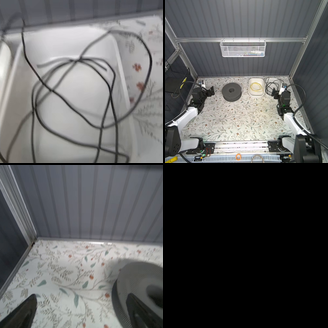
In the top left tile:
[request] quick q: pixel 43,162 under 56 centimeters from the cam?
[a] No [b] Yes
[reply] [b] Yes
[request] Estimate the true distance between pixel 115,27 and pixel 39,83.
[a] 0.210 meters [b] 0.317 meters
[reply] [a] 0.210 meters
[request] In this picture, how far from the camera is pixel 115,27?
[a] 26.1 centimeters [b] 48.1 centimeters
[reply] [b] 48.1 centimeters
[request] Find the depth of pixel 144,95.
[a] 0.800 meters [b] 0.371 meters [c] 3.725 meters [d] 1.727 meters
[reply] [b] 0.371 meters
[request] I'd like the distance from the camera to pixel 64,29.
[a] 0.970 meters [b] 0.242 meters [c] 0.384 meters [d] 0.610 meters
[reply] [c] 0.384 meters
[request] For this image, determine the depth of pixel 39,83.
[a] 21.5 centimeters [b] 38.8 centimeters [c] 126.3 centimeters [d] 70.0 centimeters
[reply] [b] 38.8 centimeters
